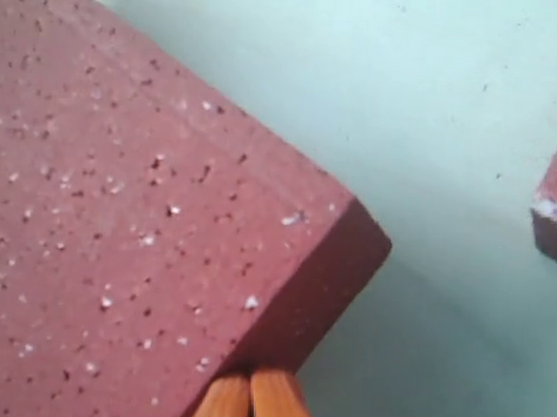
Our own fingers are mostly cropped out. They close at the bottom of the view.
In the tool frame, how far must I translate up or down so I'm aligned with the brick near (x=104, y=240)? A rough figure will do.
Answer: Up 3 cm
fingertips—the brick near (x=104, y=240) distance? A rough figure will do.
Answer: Around 5 cm
